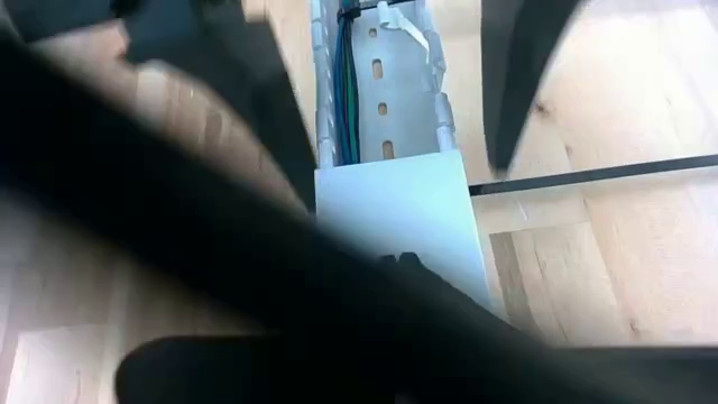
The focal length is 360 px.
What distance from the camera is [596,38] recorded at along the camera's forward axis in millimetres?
173

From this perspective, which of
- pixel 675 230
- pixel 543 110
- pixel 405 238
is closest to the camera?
pixel 405 238

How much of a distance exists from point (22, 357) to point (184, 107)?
135mm

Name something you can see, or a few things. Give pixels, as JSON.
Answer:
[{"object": "cables", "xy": [343, 83]}]

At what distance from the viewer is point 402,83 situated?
14.8cm

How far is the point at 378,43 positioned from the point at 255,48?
0.064 metres

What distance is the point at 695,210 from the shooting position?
140 mm

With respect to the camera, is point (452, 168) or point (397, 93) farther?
point (397, 93)

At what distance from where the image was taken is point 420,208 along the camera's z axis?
0.371 feet

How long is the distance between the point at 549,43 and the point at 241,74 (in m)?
0.091

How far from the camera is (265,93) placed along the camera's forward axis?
11.5cm

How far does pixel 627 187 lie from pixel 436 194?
91mm

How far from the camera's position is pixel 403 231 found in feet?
0.367

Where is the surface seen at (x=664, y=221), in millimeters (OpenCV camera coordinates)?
(119, 7, 140)

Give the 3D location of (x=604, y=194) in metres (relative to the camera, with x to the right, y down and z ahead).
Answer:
(0.100, -0.004, 0.147)

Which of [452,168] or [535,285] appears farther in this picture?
[535,285]

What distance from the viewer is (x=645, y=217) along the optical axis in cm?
14.2

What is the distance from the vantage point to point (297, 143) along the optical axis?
0.124m
